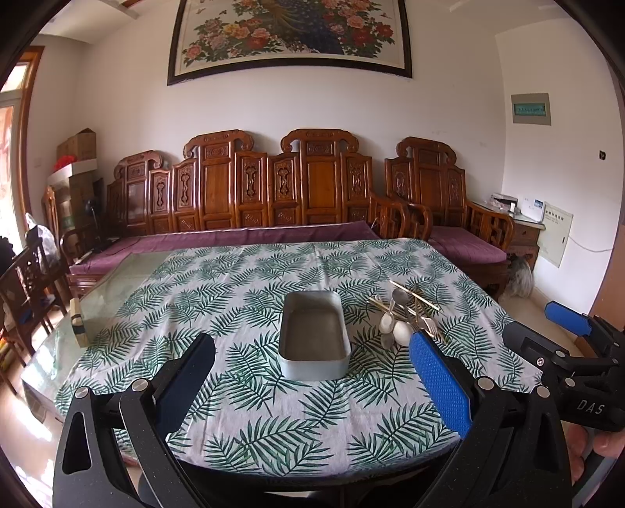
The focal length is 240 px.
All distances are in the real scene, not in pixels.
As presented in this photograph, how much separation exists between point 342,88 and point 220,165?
3.297ft

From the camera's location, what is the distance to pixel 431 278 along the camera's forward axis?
0.70 m

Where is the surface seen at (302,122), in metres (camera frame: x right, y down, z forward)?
(-0.067, -0.977, 1.424)

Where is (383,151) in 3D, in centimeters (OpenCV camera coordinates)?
(50.7, -81.6, 152.8)

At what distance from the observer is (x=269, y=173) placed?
149.0cm

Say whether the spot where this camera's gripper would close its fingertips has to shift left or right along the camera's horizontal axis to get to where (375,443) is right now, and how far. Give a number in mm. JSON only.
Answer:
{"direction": "right", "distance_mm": 91}

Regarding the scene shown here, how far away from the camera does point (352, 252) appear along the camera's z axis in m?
0.88

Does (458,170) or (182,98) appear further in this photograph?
(458,170)

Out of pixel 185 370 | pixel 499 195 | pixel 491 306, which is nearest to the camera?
pixel 185 370

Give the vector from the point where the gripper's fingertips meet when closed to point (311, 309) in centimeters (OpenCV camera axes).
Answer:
(-0.1, 6.7, 43.1)

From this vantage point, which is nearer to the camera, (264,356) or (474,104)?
(264,356)

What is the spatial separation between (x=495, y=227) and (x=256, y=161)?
1.68 m

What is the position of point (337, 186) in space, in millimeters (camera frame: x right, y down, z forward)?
(168, -528, 1532)

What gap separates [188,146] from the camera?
4.543 ft

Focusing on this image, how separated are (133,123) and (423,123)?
7.441ft

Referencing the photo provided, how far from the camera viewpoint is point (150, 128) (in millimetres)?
1307

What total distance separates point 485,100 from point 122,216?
3.24 metres

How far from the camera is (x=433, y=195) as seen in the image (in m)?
1.57

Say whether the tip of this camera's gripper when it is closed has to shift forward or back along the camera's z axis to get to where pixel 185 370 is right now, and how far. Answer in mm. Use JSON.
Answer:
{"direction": "back", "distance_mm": 47}

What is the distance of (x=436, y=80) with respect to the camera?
1272 millimetres

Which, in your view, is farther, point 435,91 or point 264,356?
point 435,91

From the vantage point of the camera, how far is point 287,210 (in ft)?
5.08

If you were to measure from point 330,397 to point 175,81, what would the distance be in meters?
2.06

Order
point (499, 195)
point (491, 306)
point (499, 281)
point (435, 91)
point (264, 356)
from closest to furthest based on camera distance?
point (264, 356), point (491, 306), point (499, 281), point (435, 91), point (499, 195)

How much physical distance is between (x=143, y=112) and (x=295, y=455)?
2189 mm

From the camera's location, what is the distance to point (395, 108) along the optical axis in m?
1.39

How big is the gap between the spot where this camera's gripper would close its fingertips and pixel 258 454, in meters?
0.27
